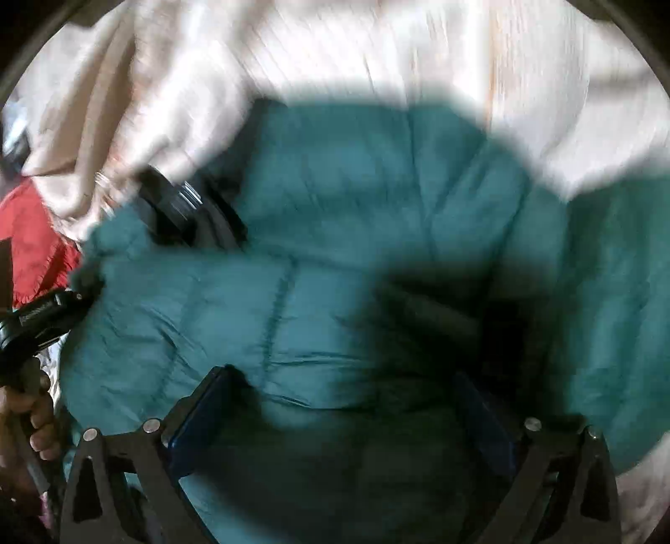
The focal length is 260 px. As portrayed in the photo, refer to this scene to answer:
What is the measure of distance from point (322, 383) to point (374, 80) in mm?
191

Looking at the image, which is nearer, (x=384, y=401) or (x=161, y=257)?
(x=384, y=401)

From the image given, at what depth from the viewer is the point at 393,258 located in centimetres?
11.1

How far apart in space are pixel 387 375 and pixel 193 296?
0.358 feet

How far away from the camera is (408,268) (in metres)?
0.109

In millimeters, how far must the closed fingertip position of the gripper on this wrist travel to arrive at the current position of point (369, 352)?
33

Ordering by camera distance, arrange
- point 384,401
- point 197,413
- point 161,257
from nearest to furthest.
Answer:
1. point 197,413
2. point 384,401
3. point 161,257

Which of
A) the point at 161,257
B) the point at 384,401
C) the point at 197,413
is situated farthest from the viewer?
the point at 161,257

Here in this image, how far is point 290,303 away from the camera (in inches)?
4.57

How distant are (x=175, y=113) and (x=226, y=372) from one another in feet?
0.832

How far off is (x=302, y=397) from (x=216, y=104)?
0.818 feet

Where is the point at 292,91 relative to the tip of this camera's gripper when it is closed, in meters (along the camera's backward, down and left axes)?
(-0.025, -0.196, 0.036)

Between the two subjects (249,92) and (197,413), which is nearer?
(197,413)

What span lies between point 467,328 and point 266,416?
0.094m

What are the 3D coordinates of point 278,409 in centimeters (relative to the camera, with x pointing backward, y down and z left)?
(-10.3, 5.0, 2.5)

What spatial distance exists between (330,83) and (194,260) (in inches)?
6.20

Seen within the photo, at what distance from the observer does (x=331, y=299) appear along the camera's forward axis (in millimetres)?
112

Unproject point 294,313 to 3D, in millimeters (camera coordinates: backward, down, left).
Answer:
(-114, 8, 19)

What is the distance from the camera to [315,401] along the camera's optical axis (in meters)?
0.099

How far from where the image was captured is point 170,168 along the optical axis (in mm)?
189

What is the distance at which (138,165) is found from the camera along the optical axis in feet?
0.629

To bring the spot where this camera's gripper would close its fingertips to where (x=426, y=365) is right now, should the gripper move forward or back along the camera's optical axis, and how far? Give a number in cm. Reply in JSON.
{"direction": "back", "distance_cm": 3.0}

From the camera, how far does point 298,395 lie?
0.334 feet

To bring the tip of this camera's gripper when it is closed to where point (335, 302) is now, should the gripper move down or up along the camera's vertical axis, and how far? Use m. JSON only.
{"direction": "up", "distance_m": 0.033}

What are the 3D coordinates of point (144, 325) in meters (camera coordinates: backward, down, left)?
(-0.131, 0.020, 0.123)

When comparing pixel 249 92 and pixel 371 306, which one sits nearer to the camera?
pixel 371 306

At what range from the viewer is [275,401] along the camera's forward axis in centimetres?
10.5
